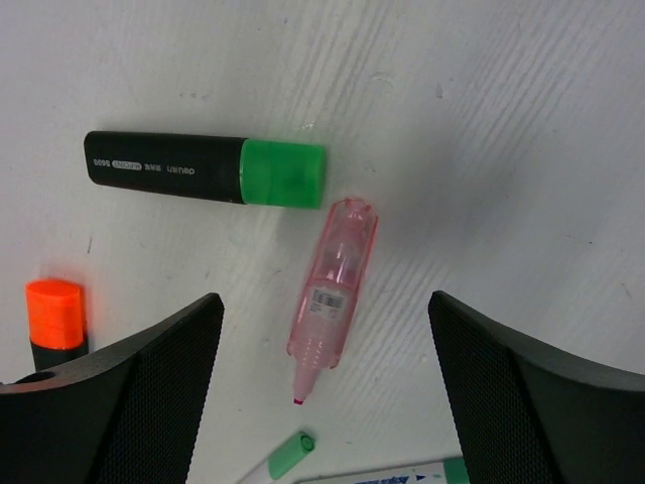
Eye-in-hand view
In gripper-forward terms, how far away is the orange-capped highlighter near (54, 299) from the tips?
(1) 1.0 in
(2) 2.9 in
(3) 1.7 in

(1) 1.0 in

The gripper needs to line up with the green highlighter near (300, 444); what side-to-side move does that take? (in inches)

left: 0.6 in

How far is the orange-capped highlighter near (54, 299) displaced sideways from the gripper fingers?
(1) right: 5.4 in
(2) left: 5.4 in

(2) left: 5.4 in

Where along the depth axis is the green highlighter near (300, 444), counting from the camera?
(1) 13.7 in
(2) 8.6 in
(3) 21.9 in
(4) 5.4 in

(2) 8.6 in

